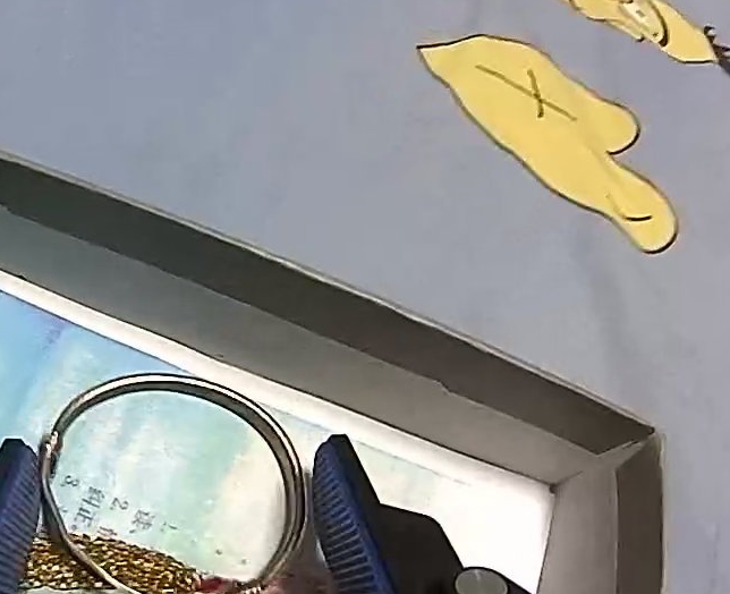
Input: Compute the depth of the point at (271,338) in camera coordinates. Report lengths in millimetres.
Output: Close to 128 millimetres.
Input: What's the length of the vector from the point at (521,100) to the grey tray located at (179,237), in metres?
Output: Somewhere around 0.147 metres.
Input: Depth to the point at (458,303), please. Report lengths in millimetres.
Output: The depth is 169 millimetres.
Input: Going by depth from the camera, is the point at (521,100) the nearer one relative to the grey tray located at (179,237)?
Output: No.
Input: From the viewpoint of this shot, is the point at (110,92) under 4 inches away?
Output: No.
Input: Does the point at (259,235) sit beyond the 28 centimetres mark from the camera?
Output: No.
